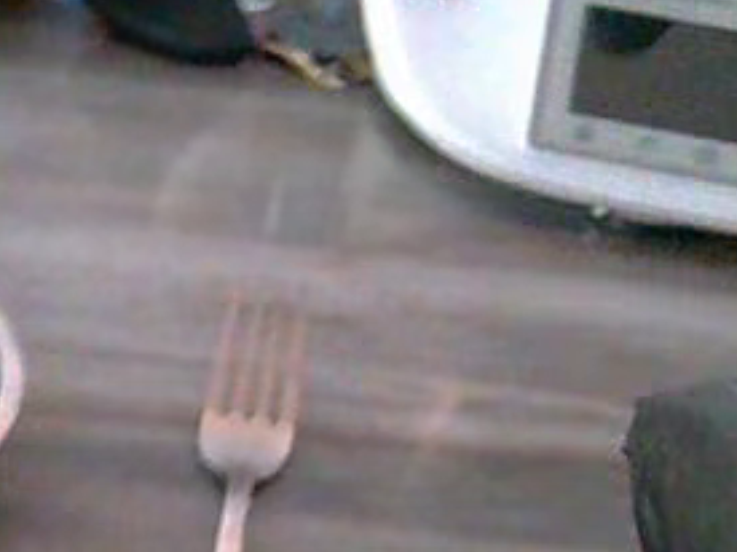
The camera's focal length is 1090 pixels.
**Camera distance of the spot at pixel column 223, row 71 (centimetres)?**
62.6

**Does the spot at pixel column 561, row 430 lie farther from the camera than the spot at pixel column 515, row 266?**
no

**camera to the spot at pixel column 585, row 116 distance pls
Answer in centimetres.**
47.9

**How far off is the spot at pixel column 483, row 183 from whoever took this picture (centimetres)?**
52.8

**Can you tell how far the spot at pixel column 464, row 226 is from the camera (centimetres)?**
46.9

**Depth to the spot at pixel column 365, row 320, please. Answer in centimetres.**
36.1

